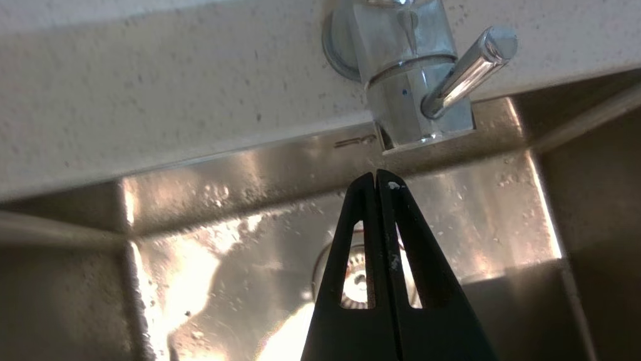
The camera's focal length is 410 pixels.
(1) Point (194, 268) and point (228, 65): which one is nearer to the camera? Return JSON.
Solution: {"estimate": "point (228, 65)"}
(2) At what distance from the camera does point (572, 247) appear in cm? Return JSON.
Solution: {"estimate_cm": 44}
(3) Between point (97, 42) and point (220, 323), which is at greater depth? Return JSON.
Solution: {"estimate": "point (220, 323)"}
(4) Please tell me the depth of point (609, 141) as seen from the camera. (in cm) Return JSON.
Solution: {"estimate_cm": 36}
